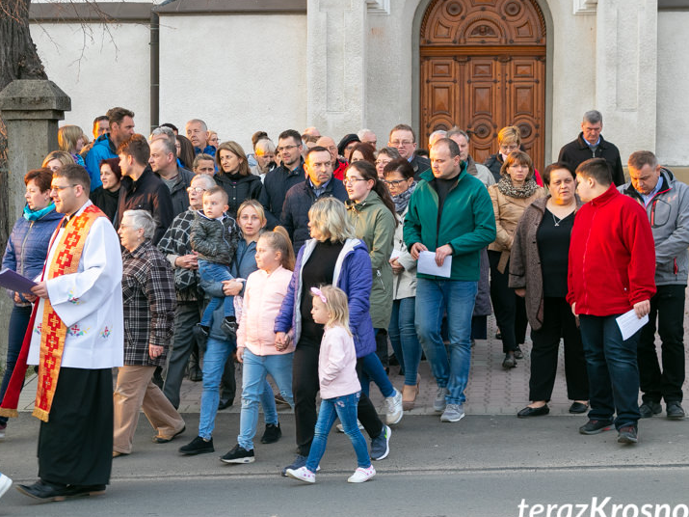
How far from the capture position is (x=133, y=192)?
56.9 feet

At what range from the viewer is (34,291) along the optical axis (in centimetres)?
1229

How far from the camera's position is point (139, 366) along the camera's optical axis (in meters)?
14.3

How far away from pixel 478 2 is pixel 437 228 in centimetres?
1856

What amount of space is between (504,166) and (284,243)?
582 centimetres

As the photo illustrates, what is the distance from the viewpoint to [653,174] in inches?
622

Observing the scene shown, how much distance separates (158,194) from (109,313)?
470 centimetres

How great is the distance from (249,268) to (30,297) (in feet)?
9.81

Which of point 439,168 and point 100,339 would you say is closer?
point 100,339

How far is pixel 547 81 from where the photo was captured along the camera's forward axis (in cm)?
3429

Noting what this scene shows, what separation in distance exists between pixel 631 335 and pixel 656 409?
70.3 inches

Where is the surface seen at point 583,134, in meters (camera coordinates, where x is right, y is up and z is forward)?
(2.67, 1.38, 24.91)

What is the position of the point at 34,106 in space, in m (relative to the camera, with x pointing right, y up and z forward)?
(-2.79, 1.37, 20.00)

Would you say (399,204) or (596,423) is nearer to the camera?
(596,423)

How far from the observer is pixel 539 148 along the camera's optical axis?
34.7 metres

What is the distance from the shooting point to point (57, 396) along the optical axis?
12.4m

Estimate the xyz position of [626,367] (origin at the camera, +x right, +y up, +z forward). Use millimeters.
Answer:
(1856, -713, 14654)

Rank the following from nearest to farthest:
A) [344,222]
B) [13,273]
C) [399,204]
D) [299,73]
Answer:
1. [13,273]
2. [344,222]
3. [399,204]
4. [299,73]

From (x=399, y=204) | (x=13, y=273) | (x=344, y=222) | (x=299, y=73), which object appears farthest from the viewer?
(x=299, y=73)

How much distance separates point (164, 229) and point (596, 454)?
4.65 m

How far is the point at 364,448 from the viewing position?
518 inches

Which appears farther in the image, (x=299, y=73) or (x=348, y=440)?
(x=299, y=73)

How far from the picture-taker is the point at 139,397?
47.4 ft
